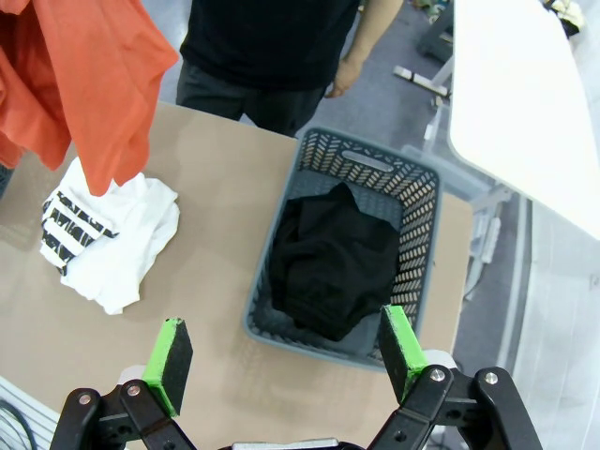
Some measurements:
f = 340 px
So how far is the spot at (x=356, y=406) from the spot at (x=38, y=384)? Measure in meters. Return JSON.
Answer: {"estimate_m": 0.545}
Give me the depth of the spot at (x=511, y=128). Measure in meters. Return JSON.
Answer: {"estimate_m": 0.706}
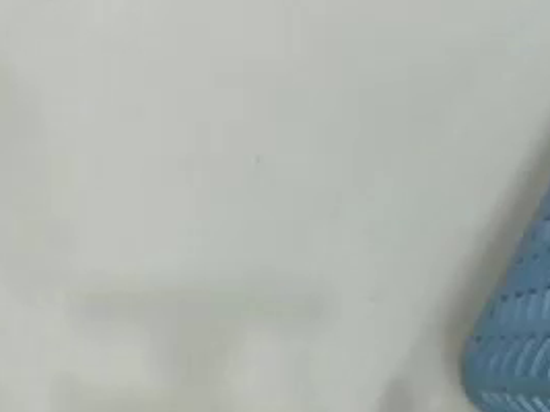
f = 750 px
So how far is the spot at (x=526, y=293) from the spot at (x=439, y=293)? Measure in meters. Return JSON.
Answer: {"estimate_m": 0.036}
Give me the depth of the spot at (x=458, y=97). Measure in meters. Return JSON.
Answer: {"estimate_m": 0.270}
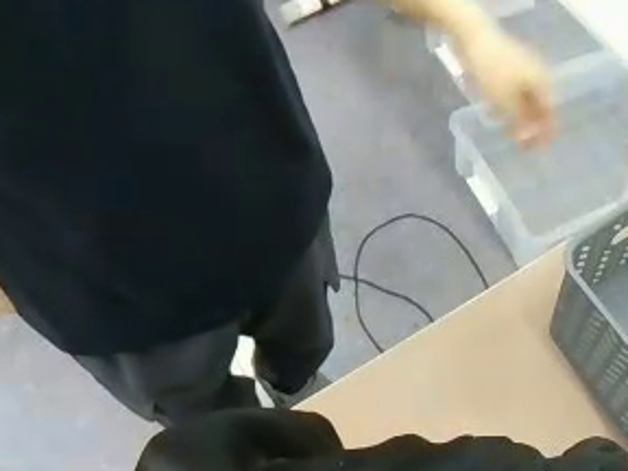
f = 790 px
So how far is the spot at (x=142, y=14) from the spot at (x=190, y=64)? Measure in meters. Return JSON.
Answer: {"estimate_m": 0.061}
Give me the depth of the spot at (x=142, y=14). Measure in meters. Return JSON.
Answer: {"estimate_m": 0.487}
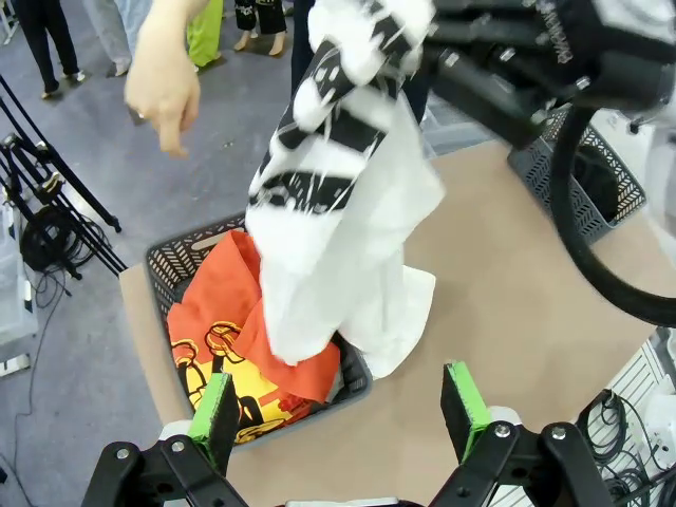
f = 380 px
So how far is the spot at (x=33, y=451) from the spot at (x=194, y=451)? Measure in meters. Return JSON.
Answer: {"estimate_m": 1.773}
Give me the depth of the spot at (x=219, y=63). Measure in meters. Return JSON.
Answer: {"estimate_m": 2.174}
